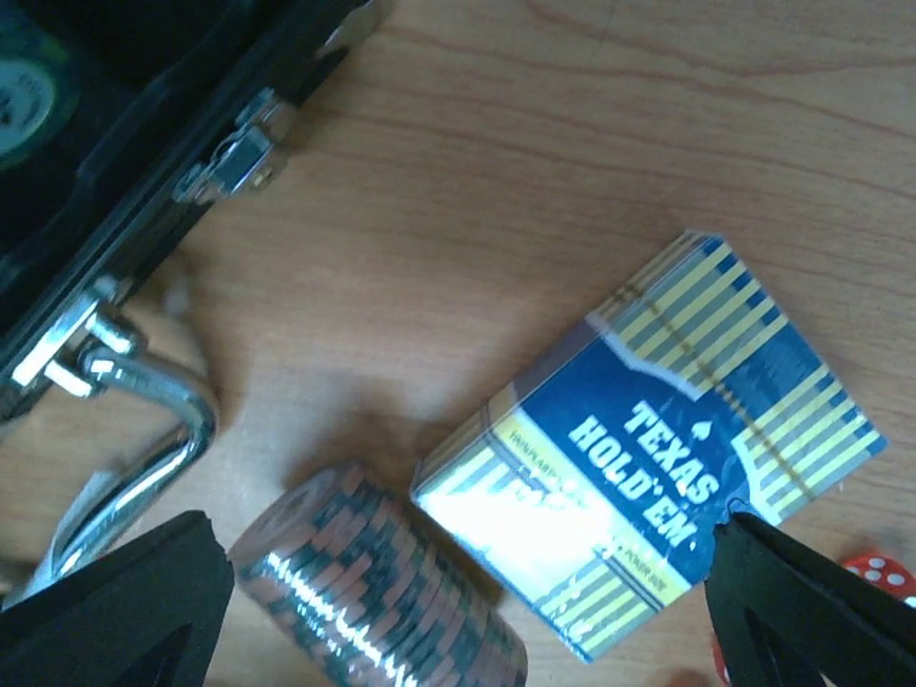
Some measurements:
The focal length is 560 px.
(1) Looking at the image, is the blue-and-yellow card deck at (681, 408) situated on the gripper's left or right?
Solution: Right.
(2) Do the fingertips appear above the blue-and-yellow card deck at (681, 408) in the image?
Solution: No.
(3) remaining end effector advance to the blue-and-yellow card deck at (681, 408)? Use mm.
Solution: 35mm.
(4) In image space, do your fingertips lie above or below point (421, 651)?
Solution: Above.
